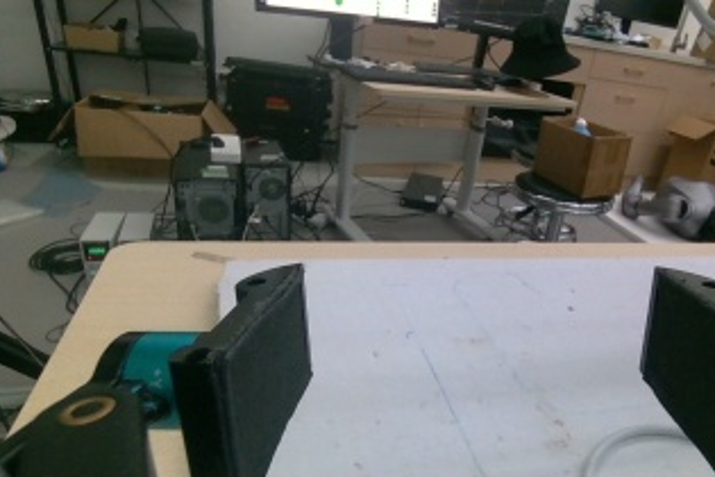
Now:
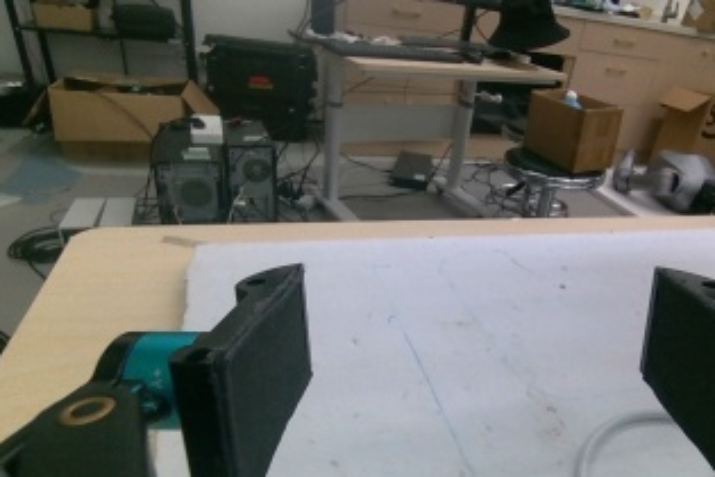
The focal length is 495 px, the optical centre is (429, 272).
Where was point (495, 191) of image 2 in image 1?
[505, 214]
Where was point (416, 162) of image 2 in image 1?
[427, 184]
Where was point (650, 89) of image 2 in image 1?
[659, 117]
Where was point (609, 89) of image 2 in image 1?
[618, 117]
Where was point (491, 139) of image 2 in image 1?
[501, 163]
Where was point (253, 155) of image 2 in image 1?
[269, 174]
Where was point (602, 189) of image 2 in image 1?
[611, 214]
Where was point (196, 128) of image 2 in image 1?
[215, 147]
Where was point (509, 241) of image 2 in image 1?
[520, 264]
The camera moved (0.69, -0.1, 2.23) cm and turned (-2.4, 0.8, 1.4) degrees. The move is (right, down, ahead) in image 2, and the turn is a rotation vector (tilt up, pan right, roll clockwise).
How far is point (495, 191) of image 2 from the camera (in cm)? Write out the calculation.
Same point in image 1: (505, 214)
Lens distortion: small
With the camera's turn undone = (505, 214) rotated by (2.4, -0.8, -1.4) degrees = (497, 191)
Shift in x = 497 - 495 = 2 px, too small to triangulate
Depth ≈ 228.7 cm
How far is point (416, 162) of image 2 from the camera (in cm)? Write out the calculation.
Same point in image 1: (427, 184)
Lens distortion: small
With the camera's turn undone = (427, 184) rotated by (2.4, -0.8, -1.4) degrees = (418, 163)
Shift in x = 418 - 416 = 2 px, too small to triangulate
Depth ≈ 250.9 cm
